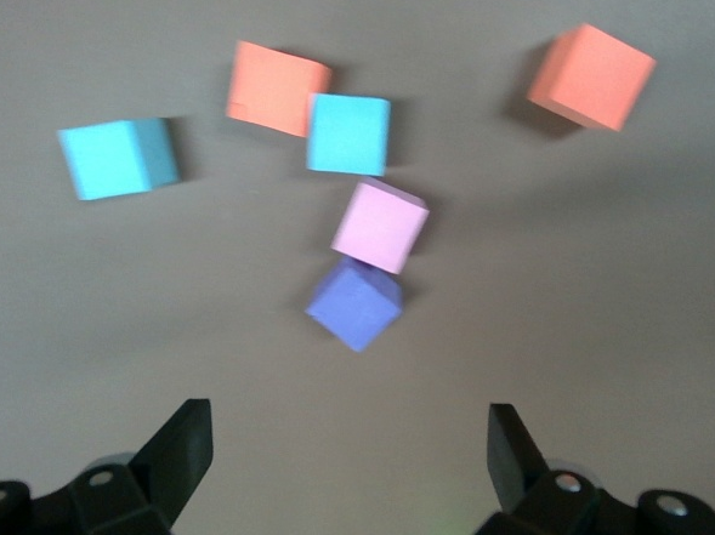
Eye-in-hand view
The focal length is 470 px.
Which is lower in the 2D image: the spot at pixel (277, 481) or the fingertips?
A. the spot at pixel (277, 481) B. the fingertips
A.
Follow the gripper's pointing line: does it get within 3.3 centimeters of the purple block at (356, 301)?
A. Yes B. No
A.
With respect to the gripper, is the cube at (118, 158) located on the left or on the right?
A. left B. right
A.
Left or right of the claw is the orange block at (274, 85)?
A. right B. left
B.
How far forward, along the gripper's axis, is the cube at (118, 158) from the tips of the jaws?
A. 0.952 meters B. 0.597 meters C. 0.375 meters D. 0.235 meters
D.
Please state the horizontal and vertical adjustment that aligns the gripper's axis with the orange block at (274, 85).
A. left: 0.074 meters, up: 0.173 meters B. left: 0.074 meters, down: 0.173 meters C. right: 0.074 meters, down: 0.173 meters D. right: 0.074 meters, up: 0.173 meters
A.
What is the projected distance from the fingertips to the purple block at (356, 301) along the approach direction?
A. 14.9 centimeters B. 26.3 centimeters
B.
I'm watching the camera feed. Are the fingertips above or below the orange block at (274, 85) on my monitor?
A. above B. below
B.
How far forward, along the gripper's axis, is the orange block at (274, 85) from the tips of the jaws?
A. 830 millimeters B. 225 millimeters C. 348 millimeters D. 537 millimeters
B.
